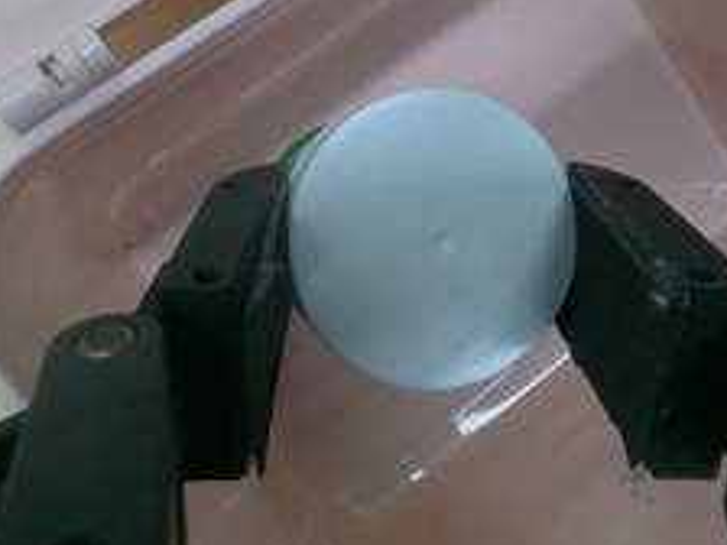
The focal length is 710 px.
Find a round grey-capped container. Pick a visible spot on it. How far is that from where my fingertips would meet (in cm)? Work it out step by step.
Where the fingertips would meet: at (417, 222), depth ~ 11.4 cm
Round grey-capped container: at (433, 257), depth ~ 9.3 cm
Ahead = object depth - fingertip depth = 9.3 - 11.4 = -2.1 cm
Right of the fingertips ~ 0.0 cm
Down from the fingertips ~ 0.3 cm
Distance = sqrt(ahead**2 + right**2 + down**2) = sqrt((-2.1)**2 + 0.0**2 + 0.3**2) = 2.1 cm
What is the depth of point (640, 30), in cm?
26.8
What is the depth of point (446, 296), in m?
0.093
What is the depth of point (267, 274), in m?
0.084
